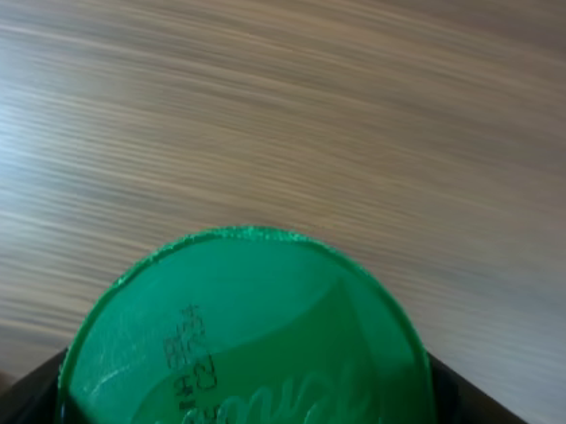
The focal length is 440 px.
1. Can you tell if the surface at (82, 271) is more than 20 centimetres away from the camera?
No.
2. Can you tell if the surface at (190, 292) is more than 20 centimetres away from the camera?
No.
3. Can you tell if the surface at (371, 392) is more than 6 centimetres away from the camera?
Yes.
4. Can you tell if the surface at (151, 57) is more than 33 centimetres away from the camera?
No.
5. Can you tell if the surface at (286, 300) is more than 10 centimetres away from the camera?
No.
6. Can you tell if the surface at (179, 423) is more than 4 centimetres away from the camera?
Yes.
